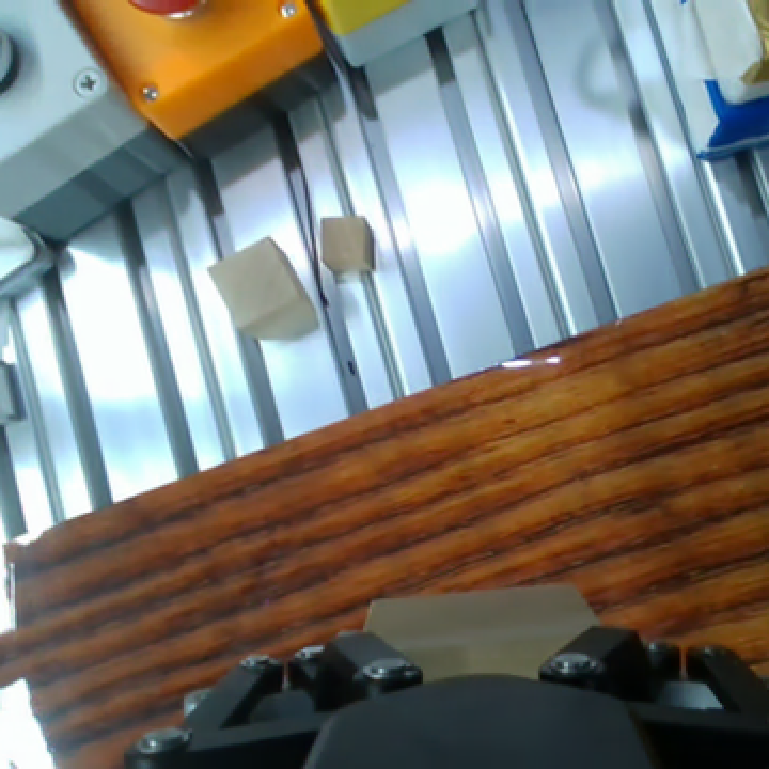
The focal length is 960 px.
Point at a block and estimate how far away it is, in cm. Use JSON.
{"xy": [257, 278], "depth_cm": 41.0}
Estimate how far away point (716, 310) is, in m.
0.431
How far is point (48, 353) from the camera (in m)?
0.440
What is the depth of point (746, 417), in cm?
42.5
